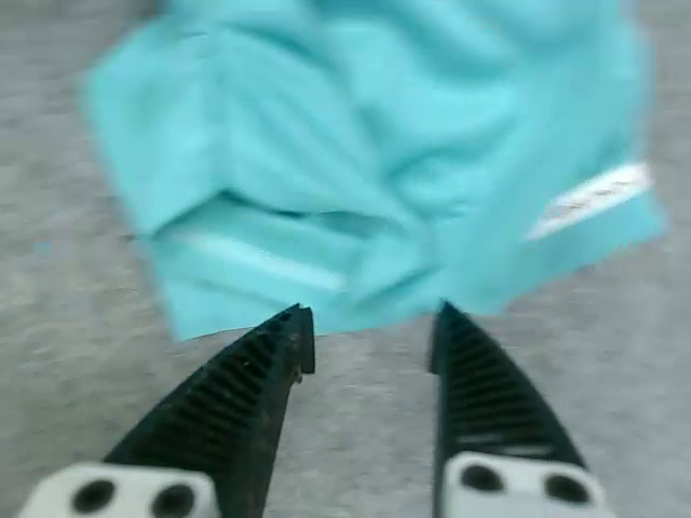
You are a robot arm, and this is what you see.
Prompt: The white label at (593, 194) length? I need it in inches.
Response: 2.1 in

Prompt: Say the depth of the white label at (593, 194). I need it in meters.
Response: 0.212 m

